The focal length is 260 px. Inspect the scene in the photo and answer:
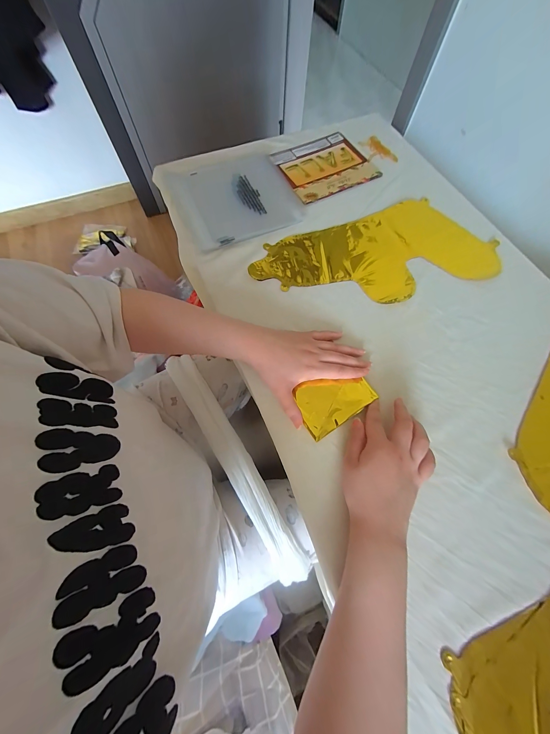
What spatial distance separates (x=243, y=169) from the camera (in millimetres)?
544

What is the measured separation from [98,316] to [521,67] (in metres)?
1.106

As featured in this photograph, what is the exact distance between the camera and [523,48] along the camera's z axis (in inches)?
24.20

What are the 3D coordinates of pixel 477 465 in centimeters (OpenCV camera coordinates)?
(26.6, 12.9, 34.2)

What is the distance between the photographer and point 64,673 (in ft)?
0.488

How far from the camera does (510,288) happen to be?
1.481ft

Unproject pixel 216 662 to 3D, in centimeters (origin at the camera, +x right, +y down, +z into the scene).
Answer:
(-11.5, 57.3, 50.6)

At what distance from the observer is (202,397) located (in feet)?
1.844

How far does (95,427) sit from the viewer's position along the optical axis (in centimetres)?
23.6

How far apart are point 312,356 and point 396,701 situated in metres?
0.327

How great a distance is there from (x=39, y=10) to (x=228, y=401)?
1.506 metres

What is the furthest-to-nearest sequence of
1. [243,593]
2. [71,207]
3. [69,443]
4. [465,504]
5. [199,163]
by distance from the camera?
[71,207] → [199,163] → [243,593] → [465,504] → [69,443]

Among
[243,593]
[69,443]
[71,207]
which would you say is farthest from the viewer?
[71,207]

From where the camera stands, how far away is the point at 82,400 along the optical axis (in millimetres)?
244

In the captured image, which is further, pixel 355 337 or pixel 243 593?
pixel 243 593

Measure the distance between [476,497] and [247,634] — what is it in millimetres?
503

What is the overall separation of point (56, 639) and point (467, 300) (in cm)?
60.8

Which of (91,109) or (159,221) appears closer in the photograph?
(91,109)

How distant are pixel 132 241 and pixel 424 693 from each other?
187.1 cm

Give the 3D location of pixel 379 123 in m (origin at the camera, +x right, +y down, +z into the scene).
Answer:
(0.260, -0.605, 0.647)

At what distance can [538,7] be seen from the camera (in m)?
0.569

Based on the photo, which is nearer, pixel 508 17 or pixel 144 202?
pixel 508 17

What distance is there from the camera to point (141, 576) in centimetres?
21.2
